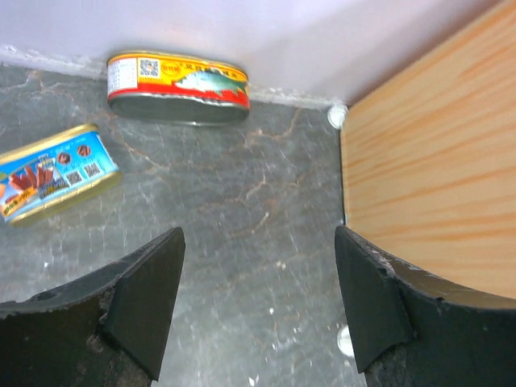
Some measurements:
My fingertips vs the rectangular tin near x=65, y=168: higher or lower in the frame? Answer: lower
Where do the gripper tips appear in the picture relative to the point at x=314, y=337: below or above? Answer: above
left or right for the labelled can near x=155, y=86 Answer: left
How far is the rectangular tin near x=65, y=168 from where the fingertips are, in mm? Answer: 199
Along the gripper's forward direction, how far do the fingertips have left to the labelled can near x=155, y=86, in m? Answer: 0.181
